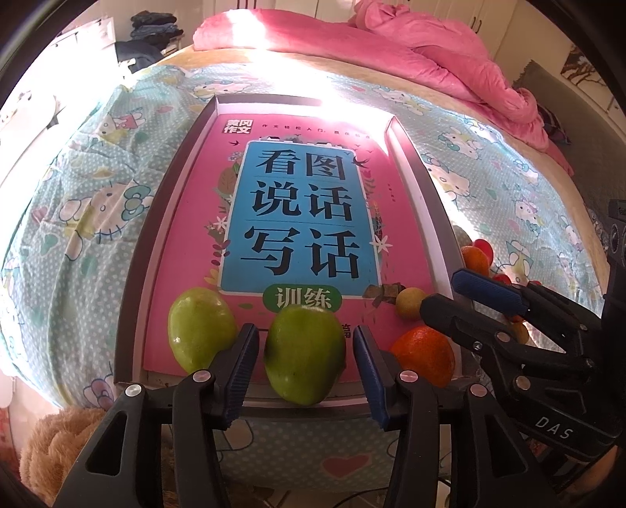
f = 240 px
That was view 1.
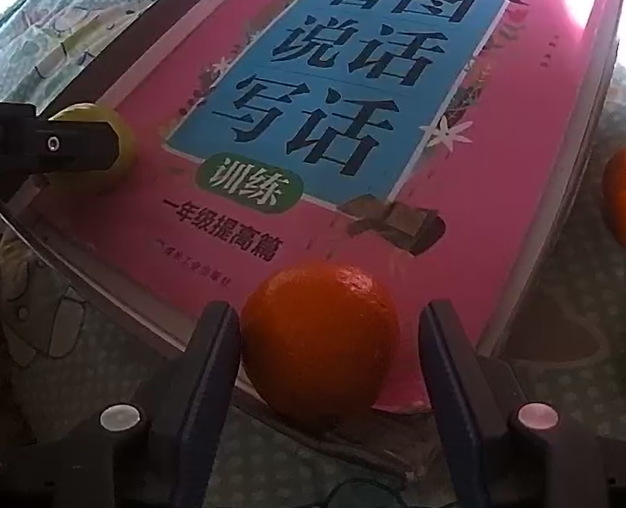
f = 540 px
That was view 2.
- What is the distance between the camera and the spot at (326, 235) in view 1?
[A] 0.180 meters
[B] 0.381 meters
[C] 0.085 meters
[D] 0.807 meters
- A
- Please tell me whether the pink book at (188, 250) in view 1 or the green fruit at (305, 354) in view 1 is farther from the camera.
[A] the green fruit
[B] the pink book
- B
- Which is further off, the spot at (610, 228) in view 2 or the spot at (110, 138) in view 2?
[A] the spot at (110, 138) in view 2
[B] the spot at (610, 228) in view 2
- A
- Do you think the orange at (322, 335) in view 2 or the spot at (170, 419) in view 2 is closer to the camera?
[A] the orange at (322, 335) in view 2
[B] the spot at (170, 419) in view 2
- B
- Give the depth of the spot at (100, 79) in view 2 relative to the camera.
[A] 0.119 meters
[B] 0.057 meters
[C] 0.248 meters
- C
